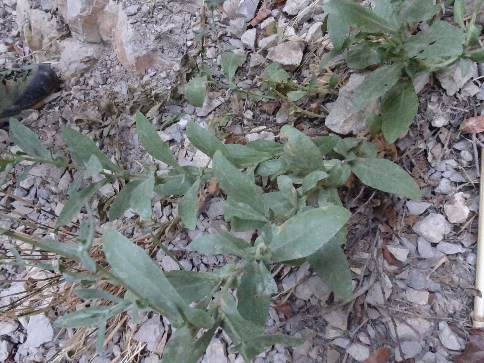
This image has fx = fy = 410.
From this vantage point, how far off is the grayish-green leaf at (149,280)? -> 37.1 cm
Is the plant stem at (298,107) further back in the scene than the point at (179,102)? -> no
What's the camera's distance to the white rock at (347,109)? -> 59.2 cm
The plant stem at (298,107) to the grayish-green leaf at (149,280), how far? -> 38.1 cm
